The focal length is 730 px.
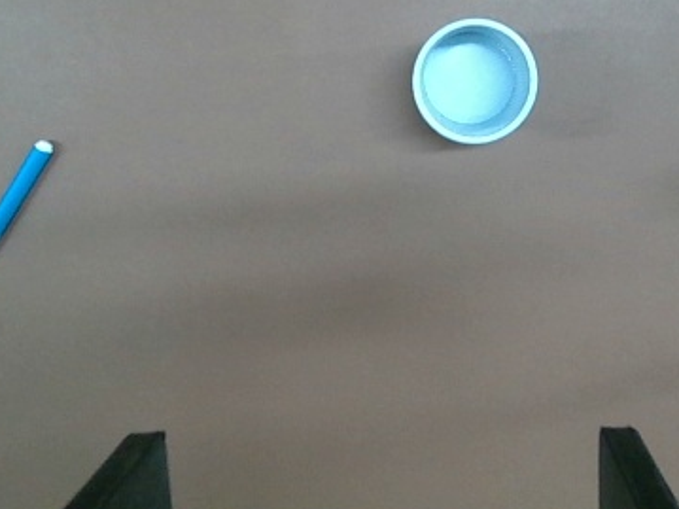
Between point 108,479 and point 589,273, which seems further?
point 589,273

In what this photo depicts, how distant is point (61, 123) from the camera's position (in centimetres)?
67.3

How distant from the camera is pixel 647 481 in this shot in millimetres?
123

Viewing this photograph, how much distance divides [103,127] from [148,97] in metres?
0.050

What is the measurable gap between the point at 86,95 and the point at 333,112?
22.0 centimetres

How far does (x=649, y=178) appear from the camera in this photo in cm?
59.6

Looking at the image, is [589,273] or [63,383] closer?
[589,273]

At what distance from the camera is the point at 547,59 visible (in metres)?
0.586

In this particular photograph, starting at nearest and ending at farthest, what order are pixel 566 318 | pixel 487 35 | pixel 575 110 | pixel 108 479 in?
pixel 108 479
pixel 487 35
pixel 575 110
pixel 566 318

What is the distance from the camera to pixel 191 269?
0.686 m

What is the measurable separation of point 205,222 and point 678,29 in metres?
0.441

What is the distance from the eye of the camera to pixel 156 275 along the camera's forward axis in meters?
0.693

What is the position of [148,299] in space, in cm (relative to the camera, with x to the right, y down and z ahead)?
(-17.1, 3.9, 70.1)

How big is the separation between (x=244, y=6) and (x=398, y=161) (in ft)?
0.610

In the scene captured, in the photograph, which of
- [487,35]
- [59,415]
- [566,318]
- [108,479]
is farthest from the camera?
[59,415]

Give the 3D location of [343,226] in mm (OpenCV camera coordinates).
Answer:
(5, -26, 652)

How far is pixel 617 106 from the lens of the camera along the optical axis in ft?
1.922

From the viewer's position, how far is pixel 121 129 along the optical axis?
665mm

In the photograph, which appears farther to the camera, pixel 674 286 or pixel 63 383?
pixel 63 383

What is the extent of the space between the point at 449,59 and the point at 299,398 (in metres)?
0.336

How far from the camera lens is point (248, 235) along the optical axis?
0.669 m

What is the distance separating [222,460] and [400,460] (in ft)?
0.550

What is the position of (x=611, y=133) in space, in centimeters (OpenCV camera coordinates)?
(23.1, -10.2, 59.2)
